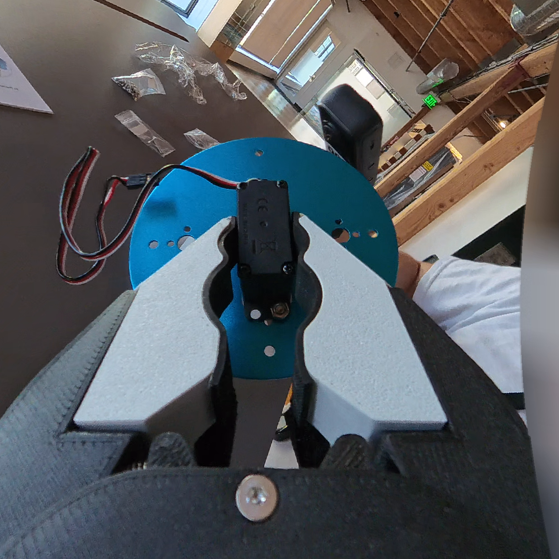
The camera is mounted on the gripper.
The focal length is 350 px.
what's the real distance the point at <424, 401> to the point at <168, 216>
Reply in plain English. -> Measured in 3D, the distance from the point at <424, 401> to the point at <168, 216> is 0.130 m.
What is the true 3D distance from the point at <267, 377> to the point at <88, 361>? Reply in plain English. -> A straight line from the point at <267, 377> to the point at <88, 361> would be 0.075 m long.
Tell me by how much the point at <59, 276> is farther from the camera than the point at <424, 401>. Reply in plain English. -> The point at <59, 276> sits deeper in the scene than the point at <424, 401>, by 0.137 m.
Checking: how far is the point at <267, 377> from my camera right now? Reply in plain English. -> Measured from the camera, the point at <267, 377> is 0.139 m away.
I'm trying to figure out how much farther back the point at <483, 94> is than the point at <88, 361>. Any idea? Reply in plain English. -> Relative to the camera, the point at <483, 94> is deeper than the point at <88, 361> by 4.112 m.
